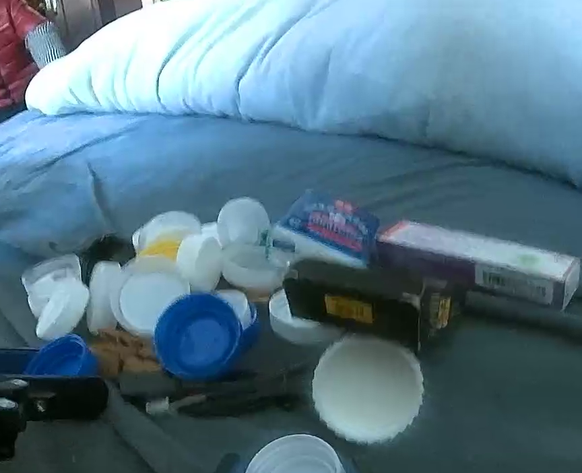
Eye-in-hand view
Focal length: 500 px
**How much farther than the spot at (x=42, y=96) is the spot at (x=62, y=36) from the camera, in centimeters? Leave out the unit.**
49.0

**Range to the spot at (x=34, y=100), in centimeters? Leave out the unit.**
118.4

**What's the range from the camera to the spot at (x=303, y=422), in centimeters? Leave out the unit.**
19.2

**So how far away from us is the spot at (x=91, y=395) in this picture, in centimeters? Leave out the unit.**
19.7

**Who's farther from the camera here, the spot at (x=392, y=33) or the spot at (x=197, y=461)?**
spot at (x=392, y=33)

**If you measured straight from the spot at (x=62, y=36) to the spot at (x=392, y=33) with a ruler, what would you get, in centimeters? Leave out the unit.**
147.8

